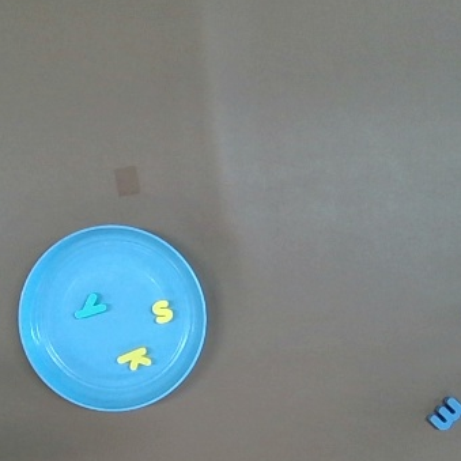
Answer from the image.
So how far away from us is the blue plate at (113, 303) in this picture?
Close to 57.3 cm.

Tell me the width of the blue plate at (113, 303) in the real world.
19.7 cm, roughly.

